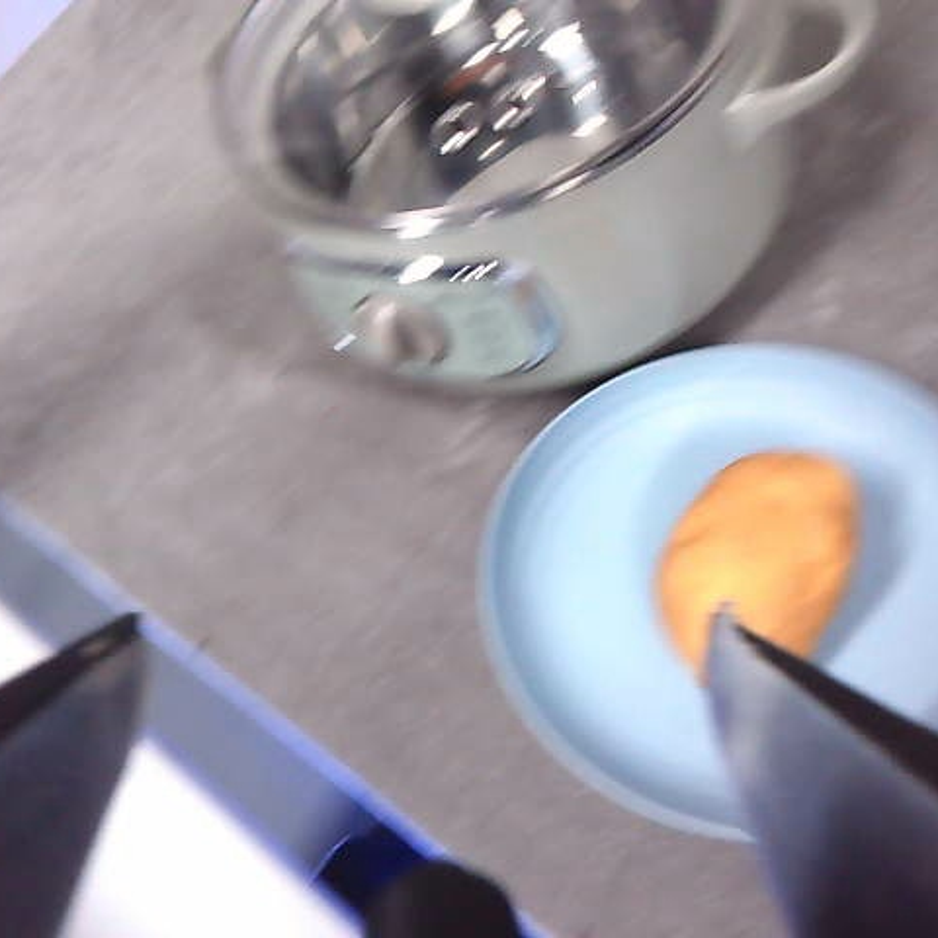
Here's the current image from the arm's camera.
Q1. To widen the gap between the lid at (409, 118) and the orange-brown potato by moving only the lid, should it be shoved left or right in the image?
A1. left

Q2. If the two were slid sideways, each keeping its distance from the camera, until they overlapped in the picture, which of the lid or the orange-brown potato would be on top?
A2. the orange-brown potato

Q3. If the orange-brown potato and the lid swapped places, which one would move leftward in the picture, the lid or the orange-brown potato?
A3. the orange-brown potato

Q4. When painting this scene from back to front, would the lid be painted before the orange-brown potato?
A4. yes

